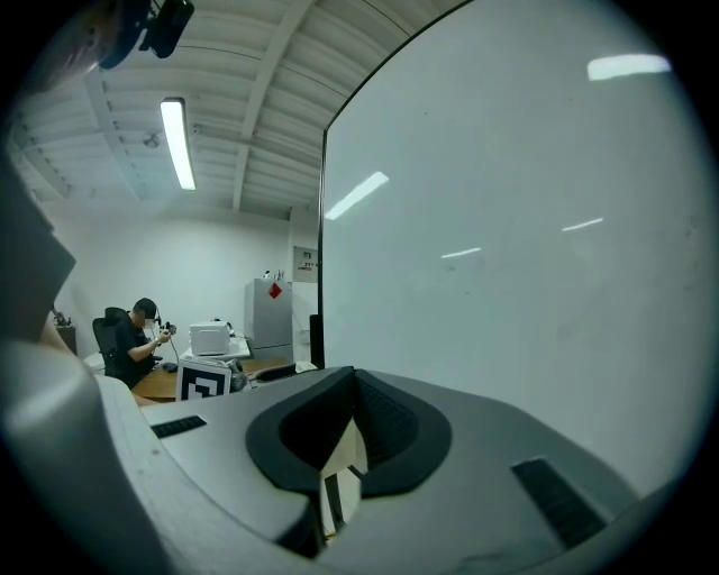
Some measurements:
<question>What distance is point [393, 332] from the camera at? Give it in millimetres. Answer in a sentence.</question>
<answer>Point [393, 332] sits 195 millimetres from the camera.</answer>
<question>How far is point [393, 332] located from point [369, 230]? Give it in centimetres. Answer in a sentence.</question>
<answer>Measured in 3D, the distance from point [393, 332] to point [369, 230] is 14.2 centimetres.</answer>
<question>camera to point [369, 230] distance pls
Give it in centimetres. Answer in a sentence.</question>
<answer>Point [369, 230] has a depth from the camera of 23.3 centimetres.</answer>
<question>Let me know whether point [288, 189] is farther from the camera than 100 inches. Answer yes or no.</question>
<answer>no</answer>
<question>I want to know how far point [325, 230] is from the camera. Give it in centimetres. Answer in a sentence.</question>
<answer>Measured from the camera, point [325, 230] is 35.4 centimetres away.</answer>
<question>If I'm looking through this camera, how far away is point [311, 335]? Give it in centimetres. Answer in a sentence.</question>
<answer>Point [311, 335] lies at roughly 36.1 centimetres from the camera.</answer>
